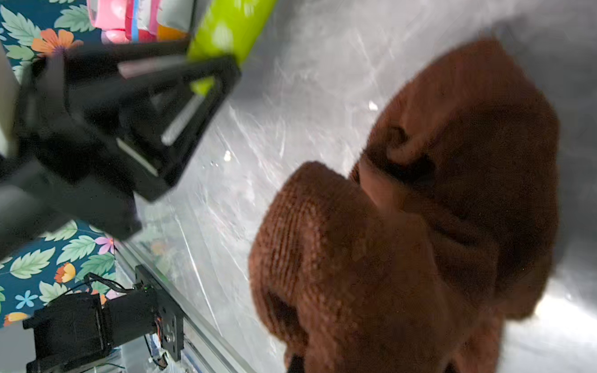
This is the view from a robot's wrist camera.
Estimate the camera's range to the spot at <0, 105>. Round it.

Somewhere near 13cm.

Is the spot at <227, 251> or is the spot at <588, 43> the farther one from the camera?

The spot at <227, 251> is the more distant one.

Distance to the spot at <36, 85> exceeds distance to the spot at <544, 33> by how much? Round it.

The gap is 5cm.

